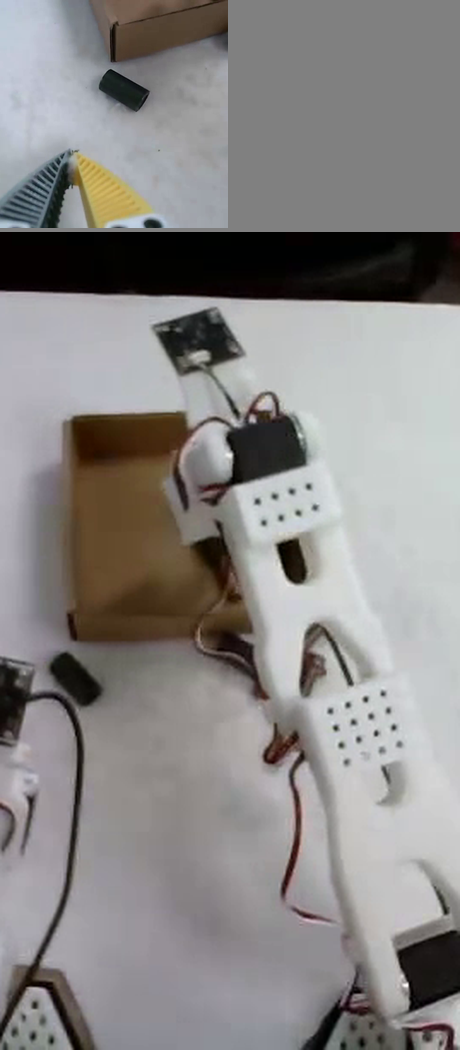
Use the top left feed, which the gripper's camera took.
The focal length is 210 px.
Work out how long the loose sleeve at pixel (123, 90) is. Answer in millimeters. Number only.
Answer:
38
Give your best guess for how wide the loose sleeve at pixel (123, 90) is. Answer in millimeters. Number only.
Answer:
19
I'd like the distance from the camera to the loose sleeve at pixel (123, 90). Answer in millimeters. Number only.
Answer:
163
